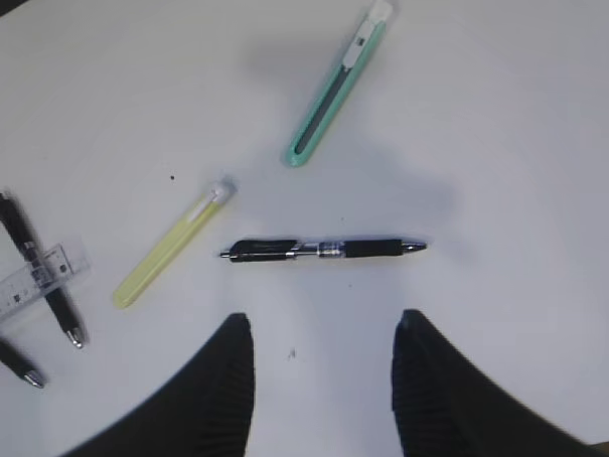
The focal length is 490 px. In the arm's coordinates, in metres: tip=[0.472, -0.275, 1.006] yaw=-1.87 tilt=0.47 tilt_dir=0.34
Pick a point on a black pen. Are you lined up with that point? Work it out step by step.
Black pen: at (322, 249)
Where the gripper would land: (405, 243)
Gap right in the image: about -0.055 m
Gap up in the image: about -0.004 m
Image right, in the arm's axes = (cos(yaw), sin(yaw)) = (cos(-1.87), sin(-1.87)) = (-0.295, -0.956)
Image up, in the arm's axes = (-sin(yaw), cos(yaw)) = (0.956, -0.295)
Move = gap right * image right + gap up * image up = -0.055 * (-0.295, -0.956) + (-0.004) * (0.956, -0.295) = (0.012, 0.054) m
Target = tip + move = (0.472, -0.275) + (0.012, 0.054) = (0.484, -0.221) m
Length of the move = sqrt(0.012^2 + 0.054^2) = 0.055 m
Lined up (within 0.02 m)? 0.055 >= 0.02, so no
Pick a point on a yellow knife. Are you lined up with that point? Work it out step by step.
Yellow knife: at (167, 249)
Where the gripper would land: (405, 243)
Gap right in the image: about -0.174 m
Gap up in the image: about -0.007 m
Image right, in the arm's axes = (cos(yaw), sin(yaw)) = (cos(-1.87), sin(-1.87)) = (-0.295, -0.956)
Image up, in the arm's axes = (-sin(yaw), cos(yaw)) = (0.956, -0.295)
Move = gap right * image right + gap up * image up = -0.174 * (-0.295, -0.956) + (-0.007) * (0.956, -0.295) = (0.045, 0.168) m
Target = tip + move = (0.472, -0.275) + (0.045, 0.168) = (0.517, -0.107) m
Length of the move = sqrt(0.045^2 + 0.168^2) = 0.174 m
Lined up (within 0.02 m)? 0.174 >= 0.02, so no
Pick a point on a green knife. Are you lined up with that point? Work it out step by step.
Green knife: at (337, 85)
Where the gripper would land: (405, 243)
Gap right in the image: about -0.048 m
Gap up in the image: about 0.108 m
Image right, in the arm's axes = (cos(yaw), sin(yaw)) = (cos(-1.87), sin(-1.87)) = (-0.295, -0.956)
Image up, in the arm's axes = (-sin(yaw), cos(yaw)) = (0.956, -0.295)
Move = gap right * image right + gap up * image up = -0.048 * (-0.295, -0.956) + 0.108 * (0.956, -0.295) = (0.117, 0.014) m
Target = tip + move = (0.472, -0.275) + (0.117, 0.014) = (0.589, -0.261) m
Length of the move = sqrt(0.117^2 + 0.014^2) = 0.118 m
Lined up (within 0.02 m)? 0.118 >= 0.02, so no
